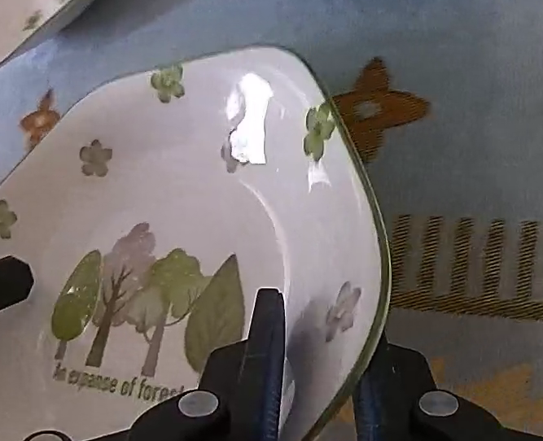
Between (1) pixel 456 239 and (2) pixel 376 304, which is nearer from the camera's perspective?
(2) pixel 376 304

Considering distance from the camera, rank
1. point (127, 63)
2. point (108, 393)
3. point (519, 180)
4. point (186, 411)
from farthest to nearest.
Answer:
point (127, 63) → point (108, 393) → point (519, 180) → point (186, 411)

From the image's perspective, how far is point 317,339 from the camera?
0.12 m

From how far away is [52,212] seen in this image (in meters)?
0.21

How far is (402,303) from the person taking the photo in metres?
0.16

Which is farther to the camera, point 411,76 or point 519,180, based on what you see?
point 411,76

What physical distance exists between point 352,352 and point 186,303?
8.6cm

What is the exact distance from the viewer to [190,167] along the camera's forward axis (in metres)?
0.19

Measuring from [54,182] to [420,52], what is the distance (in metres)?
0.17

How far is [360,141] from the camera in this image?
0.595 feet

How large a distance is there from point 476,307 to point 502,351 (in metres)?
0.02

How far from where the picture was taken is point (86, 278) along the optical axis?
19.9cm

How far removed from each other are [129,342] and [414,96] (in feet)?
0.46

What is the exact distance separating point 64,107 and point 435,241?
0.22 m

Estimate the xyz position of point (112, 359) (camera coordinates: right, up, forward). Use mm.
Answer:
(-60, -53, 180)

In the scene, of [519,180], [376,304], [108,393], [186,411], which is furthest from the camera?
[108,393]

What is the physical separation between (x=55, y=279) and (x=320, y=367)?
14.3 cm

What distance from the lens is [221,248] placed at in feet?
0.56

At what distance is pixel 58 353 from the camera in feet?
0.63

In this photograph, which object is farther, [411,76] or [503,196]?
[411,76]

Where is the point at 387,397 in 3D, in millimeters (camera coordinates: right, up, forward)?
(20, -32, 86)

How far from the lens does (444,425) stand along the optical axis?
0.07m

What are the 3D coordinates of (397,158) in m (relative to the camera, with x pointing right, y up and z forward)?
(0.045, 0.022, 0.173)
